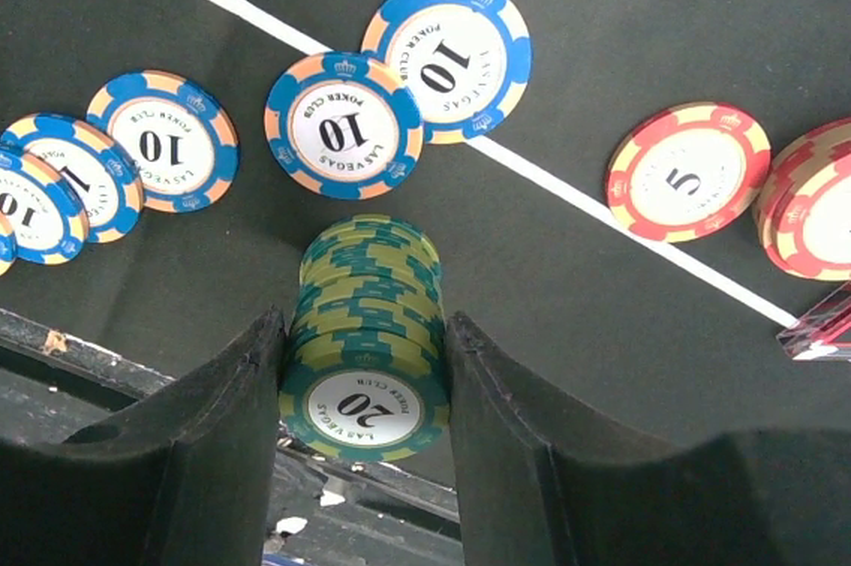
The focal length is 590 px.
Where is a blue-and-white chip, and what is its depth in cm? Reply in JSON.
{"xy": [93, 163], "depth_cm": 15.4}
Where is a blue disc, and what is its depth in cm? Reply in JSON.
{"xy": [450, 32], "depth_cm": 13.3}
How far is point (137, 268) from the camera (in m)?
0.183
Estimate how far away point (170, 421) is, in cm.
7.9
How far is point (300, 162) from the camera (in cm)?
15.4
